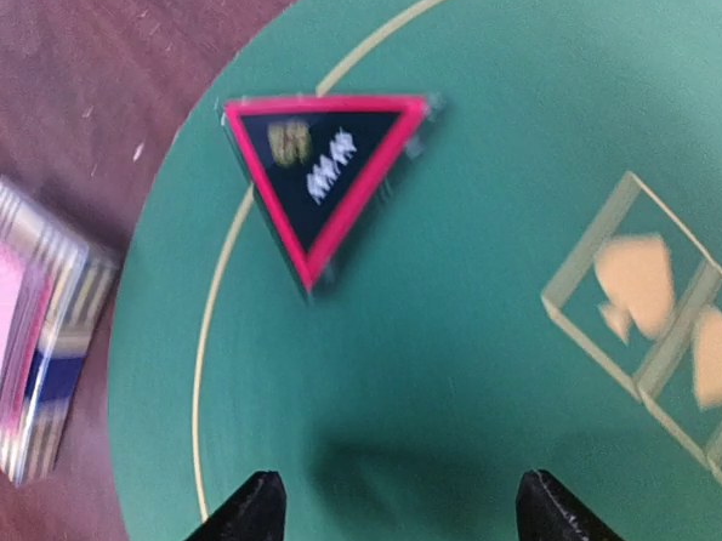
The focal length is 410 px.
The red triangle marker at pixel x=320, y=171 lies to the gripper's left.
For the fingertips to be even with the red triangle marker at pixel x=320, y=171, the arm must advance 5 centimeters.
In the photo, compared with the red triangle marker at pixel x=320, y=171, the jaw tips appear lower.
